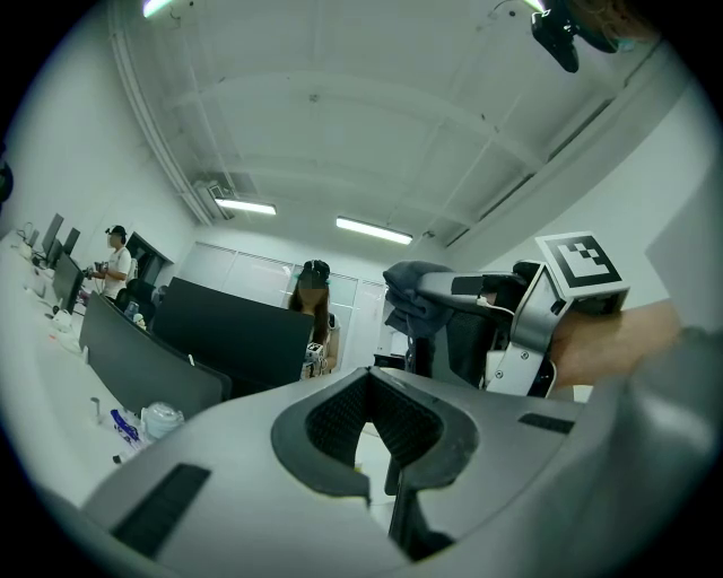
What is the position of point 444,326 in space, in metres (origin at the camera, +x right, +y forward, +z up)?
(0.090, 0.177, -0.048)

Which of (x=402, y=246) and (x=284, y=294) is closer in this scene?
(x=284, y=294)

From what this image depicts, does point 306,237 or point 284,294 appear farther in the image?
point 306,237

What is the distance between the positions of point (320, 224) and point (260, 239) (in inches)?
47.96

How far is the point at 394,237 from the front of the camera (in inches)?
98.34

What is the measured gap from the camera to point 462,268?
9.754 feet

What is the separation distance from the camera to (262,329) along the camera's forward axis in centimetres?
45.7

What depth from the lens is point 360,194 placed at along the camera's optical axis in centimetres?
278.9

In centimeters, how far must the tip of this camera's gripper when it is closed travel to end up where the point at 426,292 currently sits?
9.3

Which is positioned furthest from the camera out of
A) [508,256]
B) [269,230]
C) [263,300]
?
[269,230]

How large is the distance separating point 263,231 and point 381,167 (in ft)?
8.088

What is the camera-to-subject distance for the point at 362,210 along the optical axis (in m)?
3.129

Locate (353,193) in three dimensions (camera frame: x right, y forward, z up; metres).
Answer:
(-0.200, 2.791, 1.607)

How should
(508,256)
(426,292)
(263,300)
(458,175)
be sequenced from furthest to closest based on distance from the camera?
(263,300) > (458,175) > (508,256) > (426,292)

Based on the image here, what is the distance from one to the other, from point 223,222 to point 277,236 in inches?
54.35

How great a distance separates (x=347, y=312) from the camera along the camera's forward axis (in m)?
2.748

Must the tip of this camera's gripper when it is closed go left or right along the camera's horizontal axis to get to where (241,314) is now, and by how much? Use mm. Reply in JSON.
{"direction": "left", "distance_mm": 391}

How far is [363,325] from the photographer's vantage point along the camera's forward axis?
270.8cm

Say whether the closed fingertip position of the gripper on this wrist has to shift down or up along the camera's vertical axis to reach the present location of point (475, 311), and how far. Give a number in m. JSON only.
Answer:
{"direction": "up", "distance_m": 0.030}

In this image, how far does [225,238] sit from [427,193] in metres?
3.875

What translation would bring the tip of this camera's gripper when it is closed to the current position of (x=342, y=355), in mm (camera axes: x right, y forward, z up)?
(-338, 2379, -1036)

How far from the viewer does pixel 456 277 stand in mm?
148

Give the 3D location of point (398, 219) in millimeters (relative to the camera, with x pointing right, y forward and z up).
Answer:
(662, 3175, 1272)

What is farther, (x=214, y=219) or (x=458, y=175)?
(x=214, y=219)

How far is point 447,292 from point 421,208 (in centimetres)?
291.7

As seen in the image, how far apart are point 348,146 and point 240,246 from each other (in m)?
2.602

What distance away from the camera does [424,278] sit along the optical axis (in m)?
0.180
